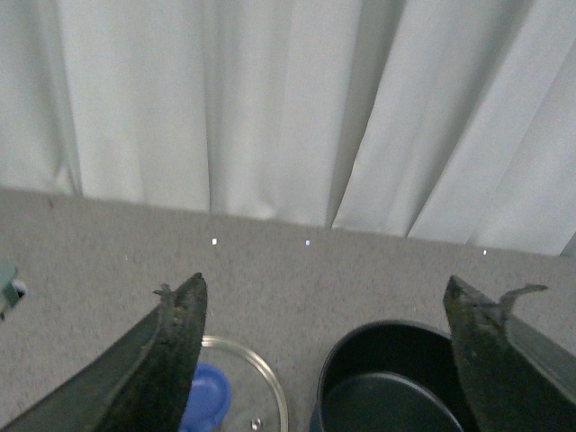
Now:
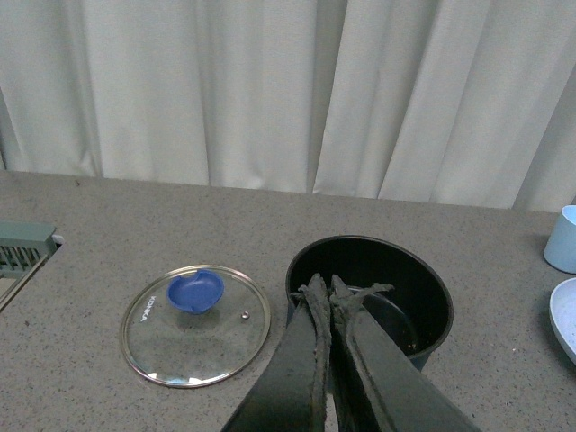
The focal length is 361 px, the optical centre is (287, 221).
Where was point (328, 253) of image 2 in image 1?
[367, 342]
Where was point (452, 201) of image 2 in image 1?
[493, 243]
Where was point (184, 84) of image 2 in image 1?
[185, 94]
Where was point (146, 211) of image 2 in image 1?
[132, 247]
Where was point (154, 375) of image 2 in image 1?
out of view
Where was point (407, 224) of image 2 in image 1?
[444, 275]
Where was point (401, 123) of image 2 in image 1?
[449, 155]
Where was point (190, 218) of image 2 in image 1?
[186, 259]
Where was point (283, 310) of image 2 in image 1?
[303, 408]
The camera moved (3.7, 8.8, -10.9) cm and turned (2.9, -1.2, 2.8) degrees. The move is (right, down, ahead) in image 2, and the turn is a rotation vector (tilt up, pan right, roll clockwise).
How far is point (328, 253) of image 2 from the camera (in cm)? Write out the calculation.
In image 1: (367, 342)
Lens distortion: small
Without the rotation = (367, 342) rotated by (-2.9, 1.2, -2.8) degrees = (383, 359)
Disparity in y = 359 - 253 = 106 px
Pixels from centre = 359 - 221 = 138 px
Depth = (focal length · move down - pixels from centre · move ahead) / disparity = (361 · 8.8 - 138 · (-10.9)) / 106 = (3176.8 - (-1504.2)) / 106 = 4681 / 106 = 44.2 cm
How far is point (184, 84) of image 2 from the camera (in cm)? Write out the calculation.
In image 1: (185, 94)
Lens distortion: small
Without the rotation = (185, 94) rotated by (-2.9, 1.2, -2.8) degrees = (189, 120)
Disparity in y = 120 - 84 = 36 px
Pixels from centre = 120 - 221 = -101 px
Depth = (focal length · move down - pixels from centre · move ahead) / disparity = (361 · 8.8 - (-101) · (-10.9)) / 36 = (3176.8 - 1100.9) / 36 = 2075.9 / 36 = 57.7 cm
